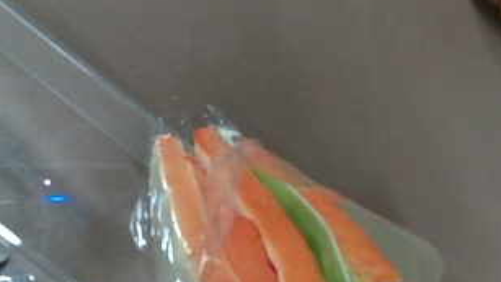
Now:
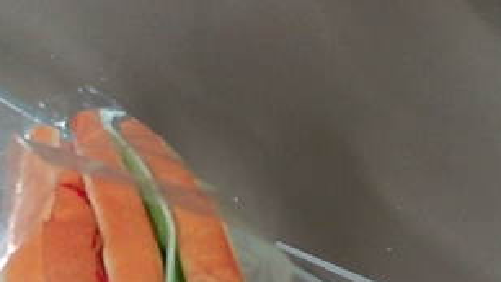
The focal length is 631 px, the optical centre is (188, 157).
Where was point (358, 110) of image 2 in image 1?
[398, 154]
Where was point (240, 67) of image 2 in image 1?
[299, 103]
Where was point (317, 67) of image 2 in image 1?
[367, 112]
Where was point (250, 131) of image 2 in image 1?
[301, 162]
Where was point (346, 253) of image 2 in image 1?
hidden
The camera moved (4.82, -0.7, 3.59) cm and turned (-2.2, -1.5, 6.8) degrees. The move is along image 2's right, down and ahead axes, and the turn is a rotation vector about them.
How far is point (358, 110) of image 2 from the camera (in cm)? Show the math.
In image 1: (398, 154)
Lens distortion: small
Without the rotation = (398, 154) rotated by (2.2, 1.5, -6.8) degrees = (414, 104)
Shift in x = 414 - 358 = 56 px
Pixels from centre = 414 - 188 = 226 px
Depth = (focal length * move right - pixels from centre * move ahead) / shift = (631 * 4.82 - 226 * 3.59) / 56 = (3041.42 - 811.34) / 56 = 2230.08 / 56 = 39.8 cm
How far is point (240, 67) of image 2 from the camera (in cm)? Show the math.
In image 1: (299, 103)
Lens distortion: small
Without the rotation = (299, 103) rotated by (2.2, 1.5, -6.8) degrees = (308, 64)
Shift in x = 308 - 240 = 68 px
Pixels from centre = 308 - 188 = 120 px
Depth = (focal length * move right - pixels from centre * move ahead) / shift = (631 * 4.82 - 120 * 3.59) / 68 = (3041.42 - 430.8) / 68 = 2610.62 / 68 = 38.4 cm
